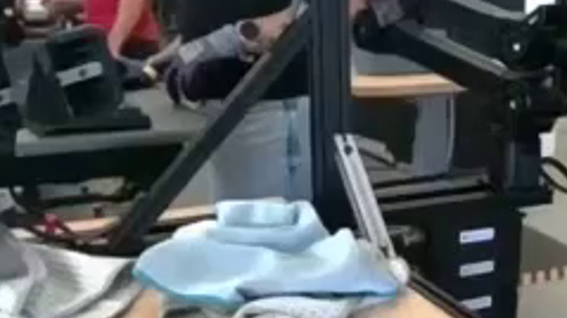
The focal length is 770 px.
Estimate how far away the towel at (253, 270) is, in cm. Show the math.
Physical size ≈ 22.9 cm
Opposite edges: (136, 270), (406, 270)
Apparent size = 406 − 136 = 270 px
Depth = focal length × physical size ÷ apparent size = 770 × 22.9 ÷ 270 = 65.3 cm
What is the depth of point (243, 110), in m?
0.749
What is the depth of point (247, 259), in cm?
61.8
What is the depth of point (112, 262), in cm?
68.7
